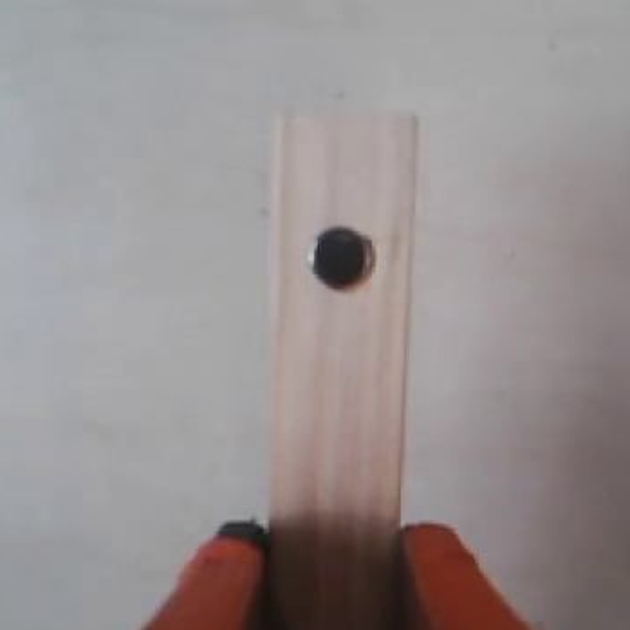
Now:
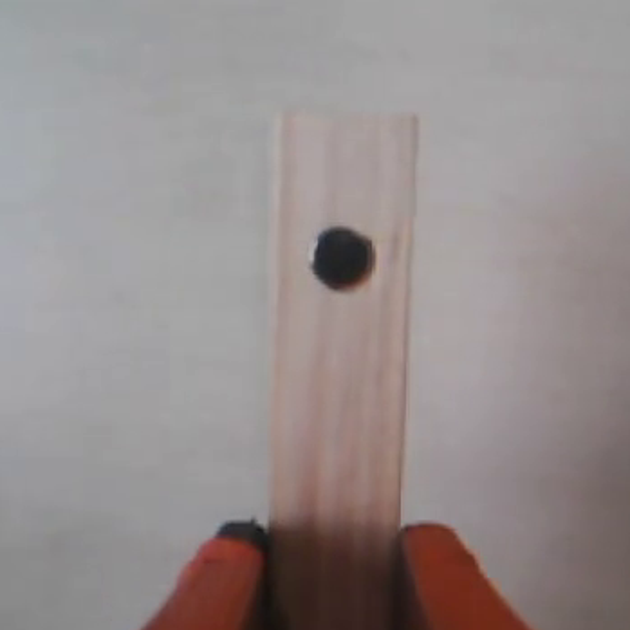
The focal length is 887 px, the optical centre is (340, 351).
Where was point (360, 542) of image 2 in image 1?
moved
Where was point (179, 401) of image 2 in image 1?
[40, 393]
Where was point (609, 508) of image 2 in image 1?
[477, 475]
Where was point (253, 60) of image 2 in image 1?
[86, 37]
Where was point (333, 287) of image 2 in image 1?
moved
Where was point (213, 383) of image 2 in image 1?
[73, 373]
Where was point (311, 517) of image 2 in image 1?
moved
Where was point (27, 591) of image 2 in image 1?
out of view
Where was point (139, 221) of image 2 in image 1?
out of view
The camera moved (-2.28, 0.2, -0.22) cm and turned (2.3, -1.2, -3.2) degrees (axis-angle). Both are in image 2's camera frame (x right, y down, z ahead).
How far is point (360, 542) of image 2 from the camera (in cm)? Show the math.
Same point in image 1: it moved, so can't triangulate
Depth: about 10.4 cm
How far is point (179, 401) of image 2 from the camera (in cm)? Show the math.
Same point in image 1: (40, 393)
Lens distortion: small
Corrected for the turn = (40, 393) rotated by (-2.3, 1.2, 3.2) degrees = (57, 412)
Disparity in x = 57 - 179 = -122 px
Pixels from centre = 57 - 340 = -283 px
Depth = (focal length * move right - pixels from centre * move ahead) / disparity = (887 * (-2.28) - (-283) * (-0.22)) / (-122) = (-2022.36 - 62.26) / (-122) = -2084.62 / (-122) = 17.1 cm
